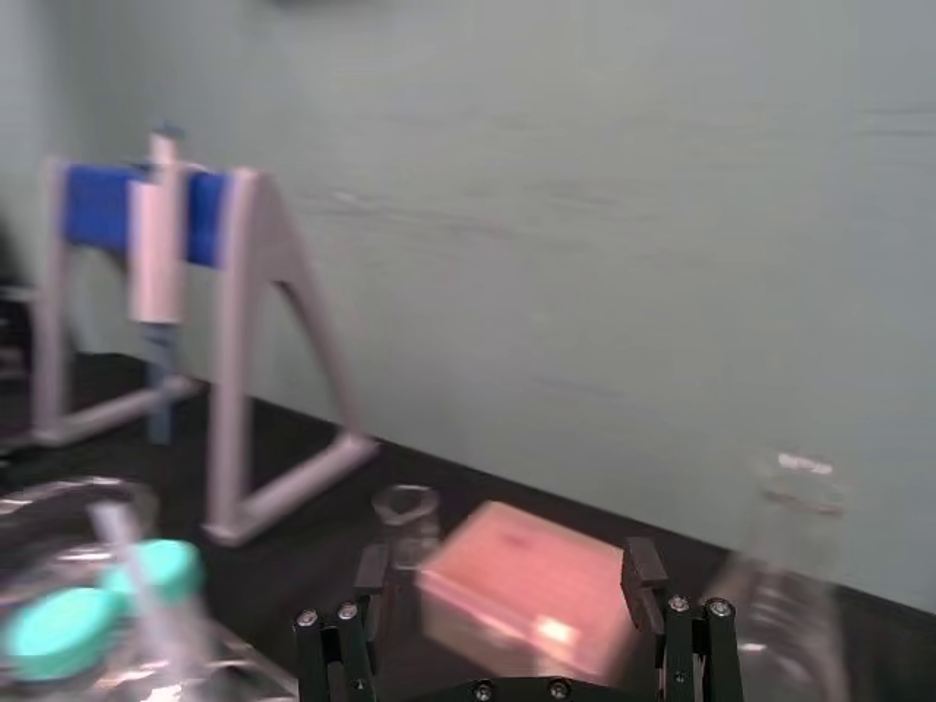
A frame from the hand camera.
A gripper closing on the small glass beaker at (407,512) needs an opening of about four centimetres.
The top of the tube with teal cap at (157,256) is twenty-nine centimetres above the tabletop.
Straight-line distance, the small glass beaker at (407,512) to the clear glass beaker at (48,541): twenty-two centimetres.
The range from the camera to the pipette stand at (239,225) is forty centimetres.
